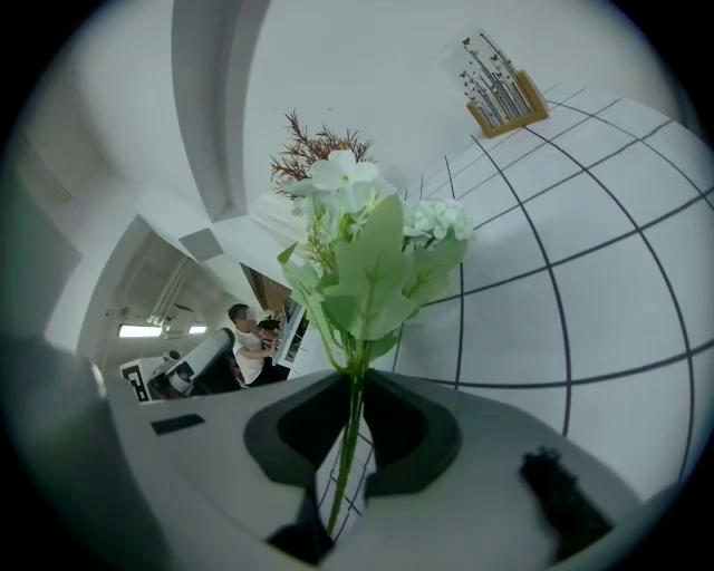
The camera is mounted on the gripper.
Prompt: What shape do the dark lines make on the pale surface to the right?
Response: The dark lines form a grid of squares, which look curved through the wide lens.

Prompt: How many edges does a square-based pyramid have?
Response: Eight edges

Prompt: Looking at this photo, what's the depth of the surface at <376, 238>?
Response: The camera is 8.3 centimetres from the surface at <376, 238>.

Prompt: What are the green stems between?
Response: The gripper's dark jaws

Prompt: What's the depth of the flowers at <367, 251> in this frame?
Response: Somewhere near 8.3 centimetres.

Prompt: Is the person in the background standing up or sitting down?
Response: The person in the background appears to be sitting down.

